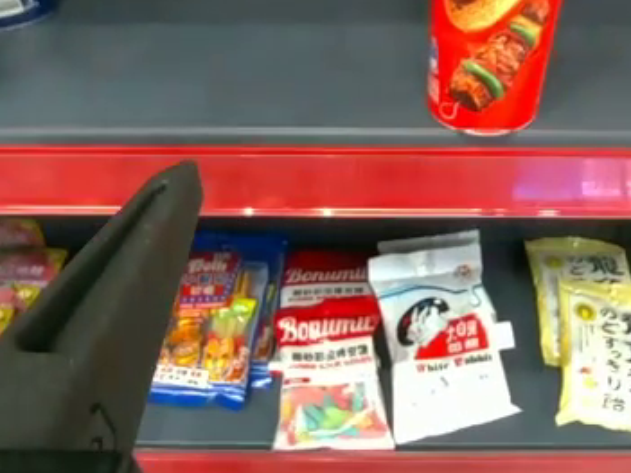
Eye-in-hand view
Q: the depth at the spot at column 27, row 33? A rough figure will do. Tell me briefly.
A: Roughly 18 inches from the viewpoint.
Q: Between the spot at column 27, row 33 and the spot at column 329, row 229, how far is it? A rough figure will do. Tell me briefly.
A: The distance is about 17 inches.
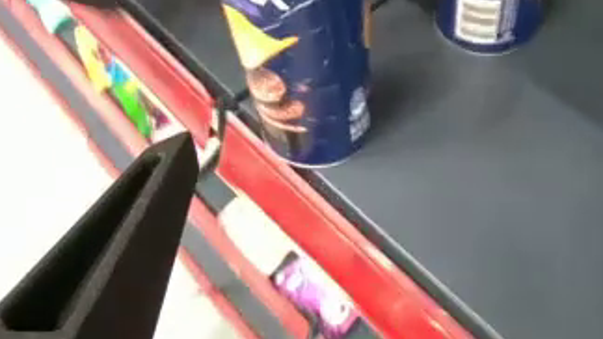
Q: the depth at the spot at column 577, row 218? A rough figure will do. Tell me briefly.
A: Roughly 12 inches from the viewpoint.
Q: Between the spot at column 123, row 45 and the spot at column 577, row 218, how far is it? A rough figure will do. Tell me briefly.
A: The distance is about 13 inches.
